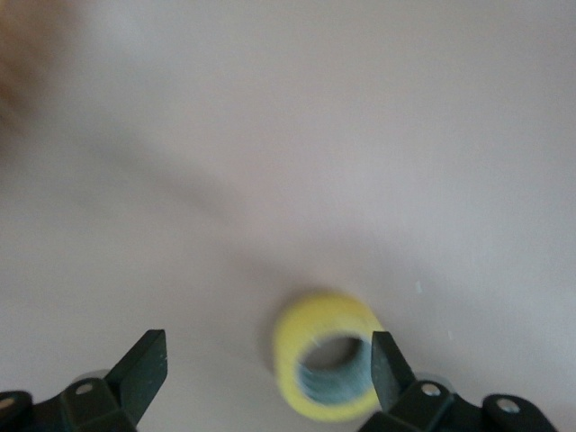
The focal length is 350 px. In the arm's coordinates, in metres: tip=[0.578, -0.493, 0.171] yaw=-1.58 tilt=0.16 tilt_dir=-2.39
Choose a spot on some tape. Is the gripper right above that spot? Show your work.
Tape: at (325, 395)
Going straight down, the gripper lands at: (260, 252)
Gap right in the image: about 0.052 m
Gap up in the image: about -0.126 m
Image right, in the arm's axes = (cos(yaw), sin(yaw)) = (cos(-1.58), sin(-1.58)) = (-0.009, -1.000)
Image up, in the arm's axes = (-sin(yaw), cos(yaw)) = (1.000, -0.009)
Move = gap right * image right + gap up * image up = 0.052 * (-0.009, -1.000) + (-0.126) * (1.000, -0.009) = (-0.126, -0.051) m
Goal = tip + move = (0.578, -0.493) + (-0.126, -0.051) = (0.452, -0.544) m
Distance to move = sqrt((-0.126)^2 + (-0.051)^2) = 0.136 m
Lined up (within 0.02 m)? 0.136 >= 0.02, so no
